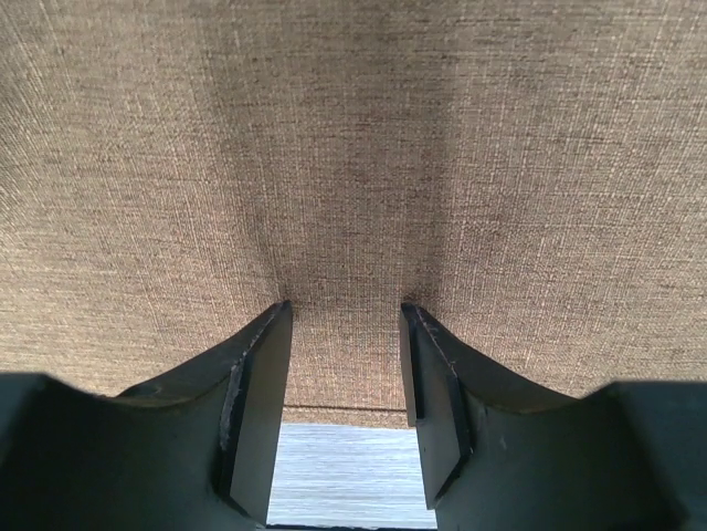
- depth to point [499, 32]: 10.1 cm
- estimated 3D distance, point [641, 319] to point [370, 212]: 9.8 cm
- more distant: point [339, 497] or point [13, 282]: point [339, 497]
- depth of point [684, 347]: 14.8 cm
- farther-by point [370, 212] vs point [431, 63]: 2.4 cm
